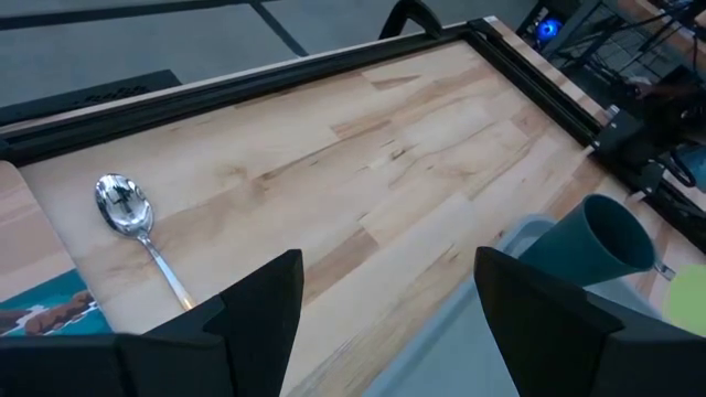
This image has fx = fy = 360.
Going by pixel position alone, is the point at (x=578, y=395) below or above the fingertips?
Below.
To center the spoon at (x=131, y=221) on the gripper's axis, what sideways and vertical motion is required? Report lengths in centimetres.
Left by 18.7 centimetres, down by 5.3 centimetres.
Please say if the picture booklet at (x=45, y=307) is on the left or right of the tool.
Left.
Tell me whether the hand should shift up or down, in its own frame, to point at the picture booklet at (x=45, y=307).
Down.
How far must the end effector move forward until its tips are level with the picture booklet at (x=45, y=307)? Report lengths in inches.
4.0 inches.
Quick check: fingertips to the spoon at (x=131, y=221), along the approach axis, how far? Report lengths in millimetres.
159 millimetres.
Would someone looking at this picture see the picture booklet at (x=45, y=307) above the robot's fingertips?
No.
